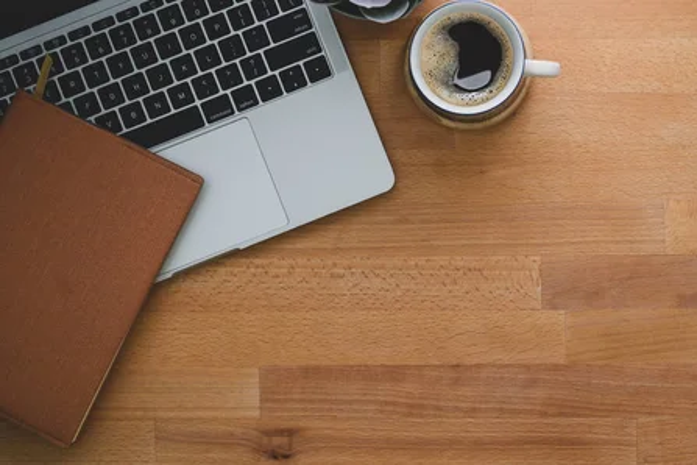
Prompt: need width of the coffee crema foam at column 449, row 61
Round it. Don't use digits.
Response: Seven centimetres.

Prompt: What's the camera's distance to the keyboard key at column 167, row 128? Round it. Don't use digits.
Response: One hundred six centimetres.

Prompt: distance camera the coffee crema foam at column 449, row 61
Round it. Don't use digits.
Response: One hundred seven centimetres.

